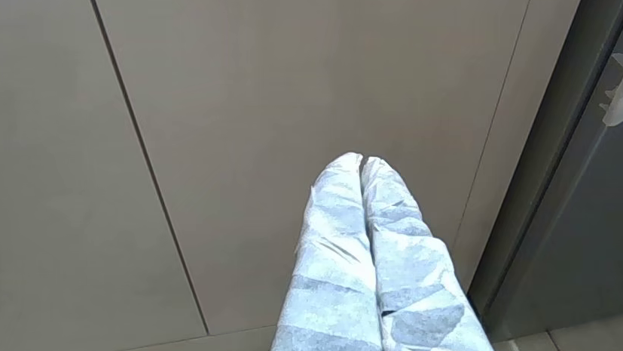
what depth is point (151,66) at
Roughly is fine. That's 53cm.
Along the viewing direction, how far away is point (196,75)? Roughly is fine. About 55cm from the camera.
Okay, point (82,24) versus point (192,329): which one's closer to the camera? I'd say point (82,24).
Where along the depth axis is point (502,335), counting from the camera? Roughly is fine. 106cm.
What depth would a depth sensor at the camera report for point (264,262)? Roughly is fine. It's about 82cm away.
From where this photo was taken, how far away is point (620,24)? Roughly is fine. The depth is 59cm.
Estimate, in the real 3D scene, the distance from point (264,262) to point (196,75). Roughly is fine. approx 37cm
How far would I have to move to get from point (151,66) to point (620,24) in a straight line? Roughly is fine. Looks like 54cm.
